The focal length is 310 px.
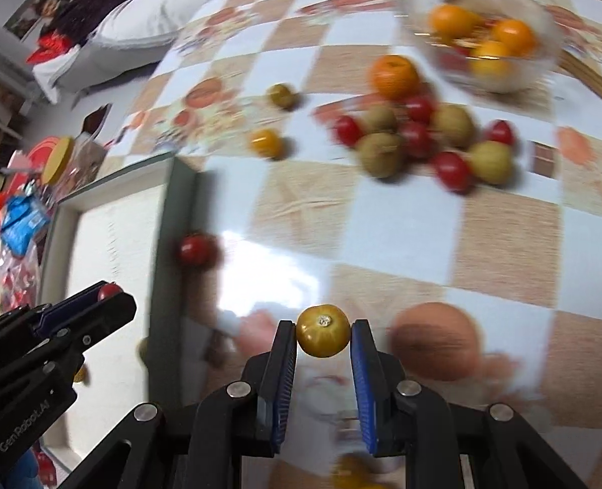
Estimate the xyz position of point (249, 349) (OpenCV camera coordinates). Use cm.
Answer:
(-3.3, 6.5, 18.4)

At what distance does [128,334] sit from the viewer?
0.721 feet

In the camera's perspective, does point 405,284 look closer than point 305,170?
Yes

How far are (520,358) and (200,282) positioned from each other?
0.209 metres

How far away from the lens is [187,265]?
0.218 meters

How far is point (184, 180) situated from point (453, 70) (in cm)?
20.8

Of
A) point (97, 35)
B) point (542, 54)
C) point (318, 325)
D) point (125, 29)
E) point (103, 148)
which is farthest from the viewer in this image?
point (97, 35)

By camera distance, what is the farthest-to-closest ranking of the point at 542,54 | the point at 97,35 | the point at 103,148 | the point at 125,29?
the point at 97,35, the point at 125,29, the point at 103,148, the point at 542,54

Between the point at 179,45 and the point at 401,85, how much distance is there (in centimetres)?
35.1

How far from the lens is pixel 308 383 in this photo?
0.164 meters

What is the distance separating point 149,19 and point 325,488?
144.0 centimetres

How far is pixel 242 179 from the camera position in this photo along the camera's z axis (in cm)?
22.5

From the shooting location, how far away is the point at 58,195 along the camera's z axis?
0.477 m

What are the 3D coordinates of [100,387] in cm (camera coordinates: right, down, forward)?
(-18.7, 12.8, 21.8)

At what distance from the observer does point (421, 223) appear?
0.548 ft

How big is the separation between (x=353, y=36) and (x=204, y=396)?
31.8cm

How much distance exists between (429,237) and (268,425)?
13.4 cm

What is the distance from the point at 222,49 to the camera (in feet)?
0.986

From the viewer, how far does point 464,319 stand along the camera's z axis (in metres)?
0.144

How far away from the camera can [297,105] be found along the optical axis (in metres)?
0.228

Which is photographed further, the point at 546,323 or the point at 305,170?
the point at 305,170

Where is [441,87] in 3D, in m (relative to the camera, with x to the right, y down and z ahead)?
(0.100, -0.115, 0.187)

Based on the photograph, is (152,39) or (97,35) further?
(97,35)
